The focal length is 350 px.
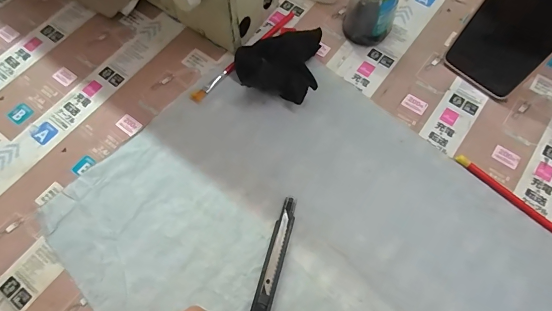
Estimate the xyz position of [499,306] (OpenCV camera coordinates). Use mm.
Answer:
(178, 120, 274)

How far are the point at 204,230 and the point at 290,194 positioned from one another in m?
0.082

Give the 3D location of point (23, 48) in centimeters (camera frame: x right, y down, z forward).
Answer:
(-27.5, -11.6, 37.6)

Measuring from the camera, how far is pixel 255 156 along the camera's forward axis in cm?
32.6

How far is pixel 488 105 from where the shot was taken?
347 mm

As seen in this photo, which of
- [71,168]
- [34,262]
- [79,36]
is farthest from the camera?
[79,36]

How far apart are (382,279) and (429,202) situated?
0.265 ft

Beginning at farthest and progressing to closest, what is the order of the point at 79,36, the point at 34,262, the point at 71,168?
the point at 79,36
the point at 71,168
the point at 34,262

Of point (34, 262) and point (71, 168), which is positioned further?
point (71, 168)

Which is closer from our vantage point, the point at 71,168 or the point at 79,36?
the point at 71,168

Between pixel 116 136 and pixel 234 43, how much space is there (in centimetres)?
14.9

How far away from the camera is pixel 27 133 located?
0.335m

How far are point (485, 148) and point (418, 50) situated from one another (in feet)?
0.410

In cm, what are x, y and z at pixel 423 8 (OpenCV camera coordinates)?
(17.1, -17.0, 40.0)

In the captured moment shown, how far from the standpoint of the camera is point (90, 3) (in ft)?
1.322

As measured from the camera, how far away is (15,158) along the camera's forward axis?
12.80 inches

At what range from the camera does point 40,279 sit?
282mm

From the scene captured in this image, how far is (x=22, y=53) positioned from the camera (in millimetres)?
373

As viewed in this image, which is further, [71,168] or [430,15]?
[430,15]

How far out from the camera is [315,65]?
0.365 m

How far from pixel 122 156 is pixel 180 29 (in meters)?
0.160

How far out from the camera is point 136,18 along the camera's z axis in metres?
0.389

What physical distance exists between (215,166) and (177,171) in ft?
0.117
